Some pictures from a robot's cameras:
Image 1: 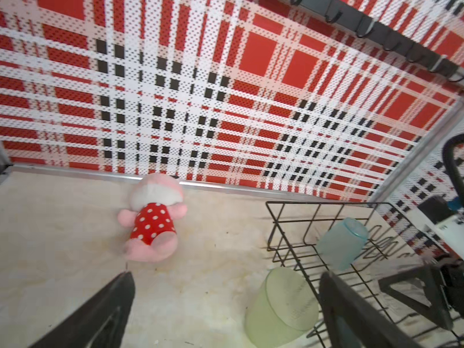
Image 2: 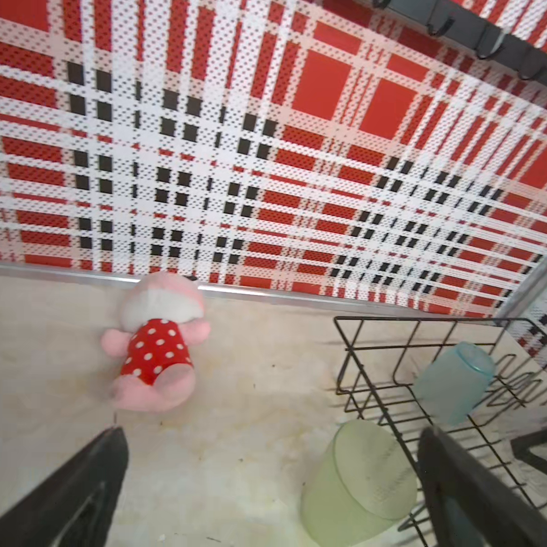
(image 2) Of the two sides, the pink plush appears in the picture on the left.
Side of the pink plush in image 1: left.
